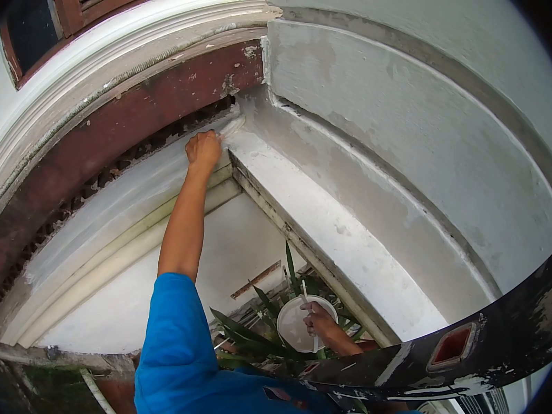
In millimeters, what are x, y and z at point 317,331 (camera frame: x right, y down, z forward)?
(93, 262, 388)

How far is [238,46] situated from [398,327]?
1.967ft

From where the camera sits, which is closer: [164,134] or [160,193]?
[164,134]

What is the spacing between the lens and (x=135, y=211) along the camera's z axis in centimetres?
50.8

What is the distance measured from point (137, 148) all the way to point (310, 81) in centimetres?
45.3

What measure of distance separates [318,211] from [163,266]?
0.34 metres

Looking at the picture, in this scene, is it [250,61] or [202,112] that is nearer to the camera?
[250,61]

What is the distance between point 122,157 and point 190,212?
0.29m

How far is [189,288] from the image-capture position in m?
0.29

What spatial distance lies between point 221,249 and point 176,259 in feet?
3.06

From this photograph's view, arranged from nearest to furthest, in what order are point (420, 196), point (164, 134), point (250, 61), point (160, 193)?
1. point (420, 196)
2. point (250, 61)
3. point (164, 134)
4. point (160, 193)

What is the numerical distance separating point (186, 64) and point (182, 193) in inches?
9.67

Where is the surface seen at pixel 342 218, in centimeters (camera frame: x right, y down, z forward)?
(14.6, 2.4, 44.9)

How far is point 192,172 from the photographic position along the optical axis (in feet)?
1.37

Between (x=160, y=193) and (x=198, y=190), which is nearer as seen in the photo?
(x=198, y=190)

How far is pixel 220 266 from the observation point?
135.9 cm

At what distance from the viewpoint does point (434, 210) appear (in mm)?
278

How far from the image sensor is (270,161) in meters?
0.55

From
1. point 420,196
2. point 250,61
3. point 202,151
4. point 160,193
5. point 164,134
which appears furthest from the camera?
point 160,193

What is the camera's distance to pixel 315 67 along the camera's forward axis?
0.28 m

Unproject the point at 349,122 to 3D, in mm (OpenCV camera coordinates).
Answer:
(119, -136, 309)

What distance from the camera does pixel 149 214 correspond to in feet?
1.81

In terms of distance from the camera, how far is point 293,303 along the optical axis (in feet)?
2.00
